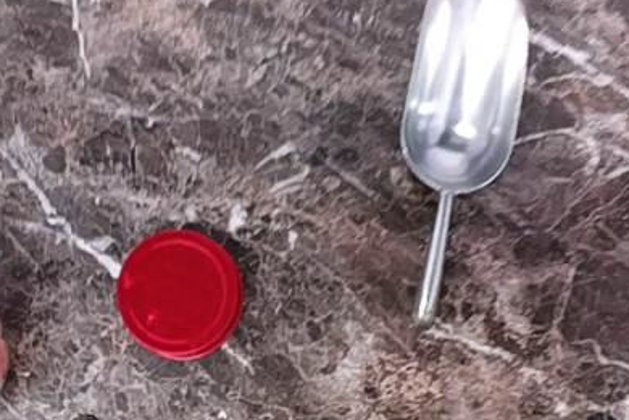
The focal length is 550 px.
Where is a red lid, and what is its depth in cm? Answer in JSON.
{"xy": [181, 285], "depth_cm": 25.8}
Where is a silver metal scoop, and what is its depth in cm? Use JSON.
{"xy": [460, 117], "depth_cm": 26.5}
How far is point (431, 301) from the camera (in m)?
0.258
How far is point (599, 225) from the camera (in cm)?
29.1
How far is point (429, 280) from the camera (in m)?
0.259
